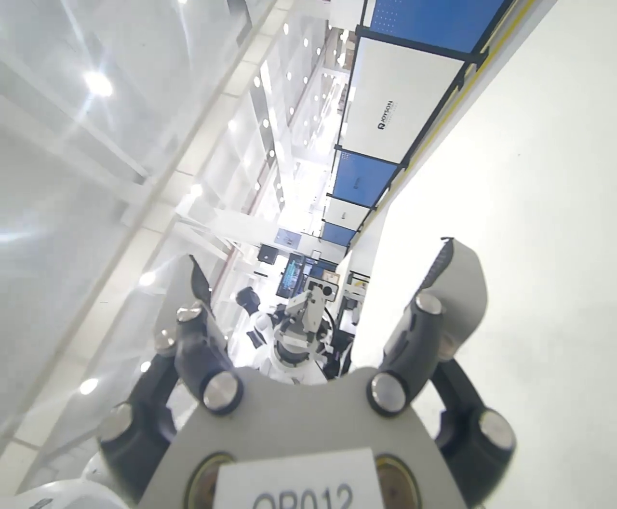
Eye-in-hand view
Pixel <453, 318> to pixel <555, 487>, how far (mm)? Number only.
172

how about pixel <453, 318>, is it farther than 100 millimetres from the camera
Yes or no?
no

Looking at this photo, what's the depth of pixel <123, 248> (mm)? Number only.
2989

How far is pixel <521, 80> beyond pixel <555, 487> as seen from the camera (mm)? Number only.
161

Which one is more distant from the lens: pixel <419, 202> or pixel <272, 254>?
pixel <272, 254>

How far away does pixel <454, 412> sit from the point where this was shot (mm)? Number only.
73

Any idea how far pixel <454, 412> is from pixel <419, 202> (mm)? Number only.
510

